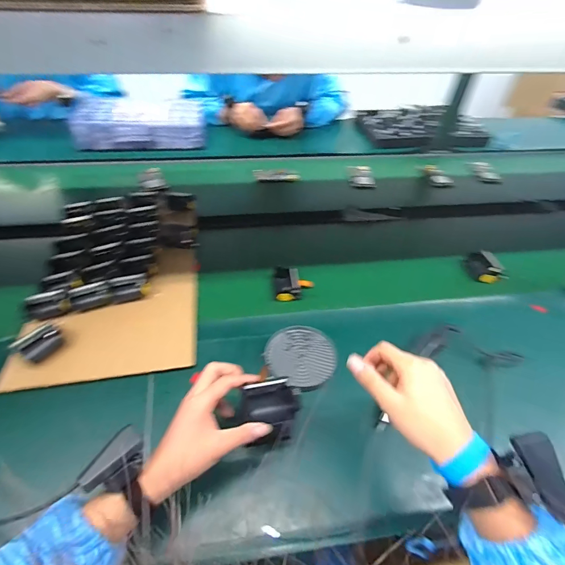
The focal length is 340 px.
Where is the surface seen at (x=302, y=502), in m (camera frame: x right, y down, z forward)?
(0.026, 0.297, 0.448)

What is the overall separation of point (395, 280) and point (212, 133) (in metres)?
0.805

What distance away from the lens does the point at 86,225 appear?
0.828 metres

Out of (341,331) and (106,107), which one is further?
(106,107)

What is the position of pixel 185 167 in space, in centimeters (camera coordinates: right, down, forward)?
(-30.4, -35.8, 104.9)

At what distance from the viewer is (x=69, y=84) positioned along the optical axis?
1179 mm

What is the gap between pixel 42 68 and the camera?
3.691 feet

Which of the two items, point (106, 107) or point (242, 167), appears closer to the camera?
point (242, 167)

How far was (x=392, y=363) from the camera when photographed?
15.40 inches

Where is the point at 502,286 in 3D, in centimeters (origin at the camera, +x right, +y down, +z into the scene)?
(46.7, 0.8, 72.2)

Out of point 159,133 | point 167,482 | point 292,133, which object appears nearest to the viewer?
point 167,482

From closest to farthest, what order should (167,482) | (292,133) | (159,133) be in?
(167,482), (159,133), (292,133)

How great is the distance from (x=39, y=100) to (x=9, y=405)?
3.544ft

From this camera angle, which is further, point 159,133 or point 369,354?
point 159,133

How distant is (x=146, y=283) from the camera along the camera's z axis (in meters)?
0.679

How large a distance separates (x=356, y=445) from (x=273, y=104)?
49.34 inches

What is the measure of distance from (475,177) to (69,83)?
1.413 meters

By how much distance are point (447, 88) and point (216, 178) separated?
34.95 inches

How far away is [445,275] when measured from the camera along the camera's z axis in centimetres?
77.2

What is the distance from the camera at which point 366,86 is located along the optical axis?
128.2 centimetres

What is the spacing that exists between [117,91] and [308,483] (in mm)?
1464

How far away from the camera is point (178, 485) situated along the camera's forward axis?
1.221 ft

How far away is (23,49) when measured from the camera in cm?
108.8
